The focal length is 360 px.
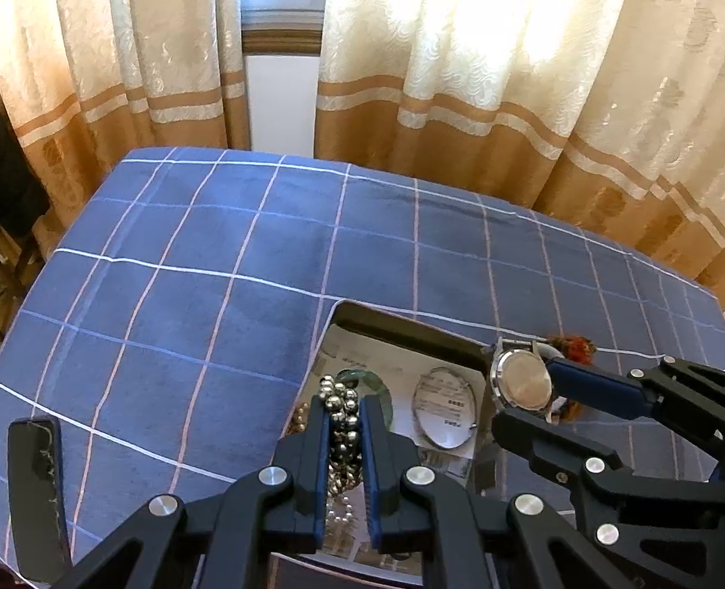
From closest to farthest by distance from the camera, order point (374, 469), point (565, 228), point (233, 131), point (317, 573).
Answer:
point (374, 469), point (317, 573), point (565, 228), point (233, 131)

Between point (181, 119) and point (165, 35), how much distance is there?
19.7 cm

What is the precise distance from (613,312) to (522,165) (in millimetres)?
504

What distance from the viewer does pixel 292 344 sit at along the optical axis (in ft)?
0.996

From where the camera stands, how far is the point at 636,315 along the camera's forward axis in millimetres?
393

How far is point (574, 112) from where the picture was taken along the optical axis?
578 mm

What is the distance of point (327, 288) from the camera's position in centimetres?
34.2

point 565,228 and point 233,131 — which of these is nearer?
point 565,228

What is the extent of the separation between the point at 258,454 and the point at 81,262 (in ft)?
0.995

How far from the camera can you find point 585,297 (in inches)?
15.51

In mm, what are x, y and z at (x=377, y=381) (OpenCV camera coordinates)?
(13, 71, 285)

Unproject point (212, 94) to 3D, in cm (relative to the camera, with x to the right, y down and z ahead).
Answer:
(-29.1, -40.5, 58.6)

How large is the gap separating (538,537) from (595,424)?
13.12 inches

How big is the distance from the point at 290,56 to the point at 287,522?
0.839m

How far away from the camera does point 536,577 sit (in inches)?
1.70

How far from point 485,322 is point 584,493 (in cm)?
27.4

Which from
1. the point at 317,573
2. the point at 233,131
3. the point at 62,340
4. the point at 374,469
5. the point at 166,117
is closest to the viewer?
the point at 374,469

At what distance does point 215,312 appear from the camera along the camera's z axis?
1.013ft

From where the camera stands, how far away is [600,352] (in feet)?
1.147

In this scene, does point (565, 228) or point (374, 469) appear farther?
point (565, 228)

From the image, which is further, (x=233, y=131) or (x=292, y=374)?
(x=233, y=131)

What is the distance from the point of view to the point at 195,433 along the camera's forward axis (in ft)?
0.805

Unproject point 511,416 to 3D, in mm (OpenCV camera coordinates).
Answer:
(58, 46, 122)
